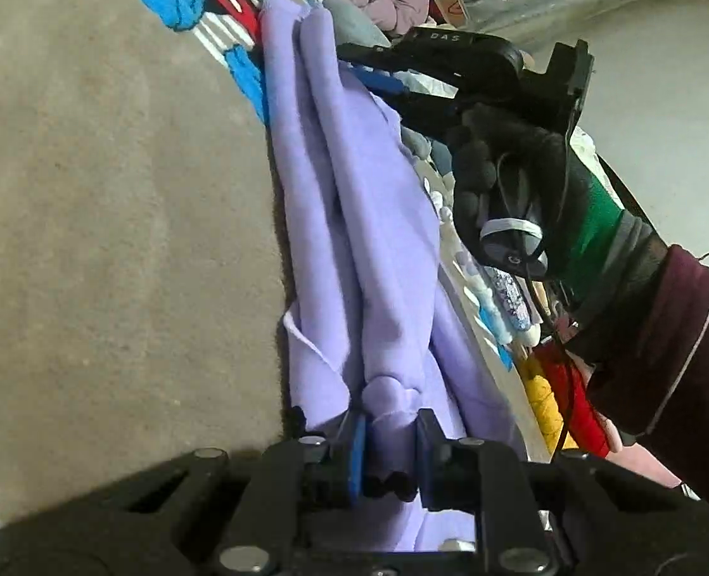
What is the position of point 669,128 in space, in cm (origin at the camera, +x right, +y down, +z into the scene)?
(123.3, -65.6, 149.4)

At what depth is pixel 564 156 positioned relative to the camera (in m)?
0.284

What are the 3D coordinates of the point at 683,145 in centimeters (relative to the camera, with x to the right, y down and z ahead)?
(125.9, -57.4, 144.2)

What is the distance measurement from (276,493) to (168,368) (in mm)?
48

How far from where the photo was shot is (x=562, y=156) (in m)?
0.284

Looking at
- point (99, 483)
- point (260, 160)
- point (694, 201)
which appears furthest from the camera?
point (694, 201)

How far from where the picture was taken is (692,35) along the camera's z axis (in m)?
1.539

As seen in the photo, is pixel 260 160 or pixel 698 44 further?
pixel 698 44

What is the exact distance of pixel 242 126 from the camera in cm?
21.6

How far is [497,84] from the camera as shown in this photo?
302 millimetres

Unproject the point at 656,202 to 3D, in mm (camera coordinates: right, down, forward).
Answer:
(1084, -325, 1442)

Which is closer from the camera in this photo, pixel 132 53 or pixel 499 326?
pixel 132 53

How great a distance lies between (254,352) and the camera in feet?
0.483

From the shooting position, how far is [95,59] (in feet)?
0.422

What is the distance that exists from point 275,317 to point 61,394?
3.73 inches

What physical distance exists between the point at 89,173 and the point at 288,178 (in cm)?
11.8

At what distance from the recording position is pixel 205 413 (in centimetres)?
11.5

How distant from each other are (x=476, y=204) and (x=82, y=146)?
0.242m

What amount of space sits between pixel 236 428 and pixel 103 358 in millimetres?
44

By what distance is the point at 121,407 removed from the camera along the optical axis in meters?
0.092

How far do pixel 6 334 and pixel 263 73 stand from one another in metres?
0.251

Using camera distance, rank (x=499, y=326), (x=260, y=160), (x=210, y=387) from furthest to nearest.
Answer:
(x=499, y=326) > (x=260, y=160) > (x=210, y=387)

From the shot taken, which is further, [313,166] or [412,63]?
[412,63]
